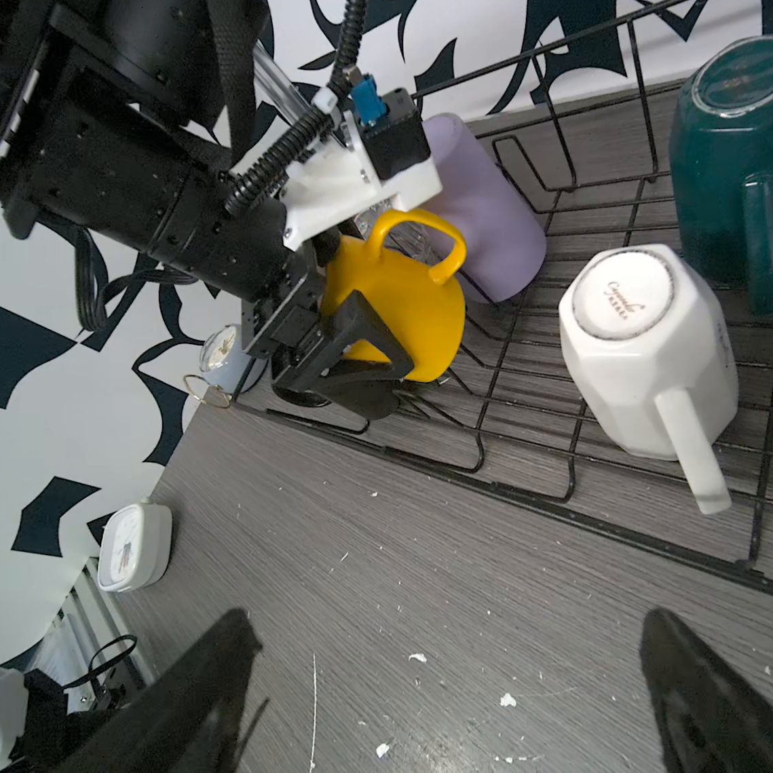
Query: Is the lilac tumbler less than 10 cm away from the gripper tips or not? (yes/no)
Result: no
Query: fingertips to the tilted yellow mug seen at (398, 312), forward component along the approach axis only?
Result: Roughly 21.6 cm.
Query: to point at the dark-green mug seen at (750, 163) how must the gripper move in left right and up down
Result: Roughly 15.3 cm to the right and 7.2 cm up.
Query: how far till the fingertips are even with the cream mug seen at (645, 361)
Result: 11.9 cm or so.
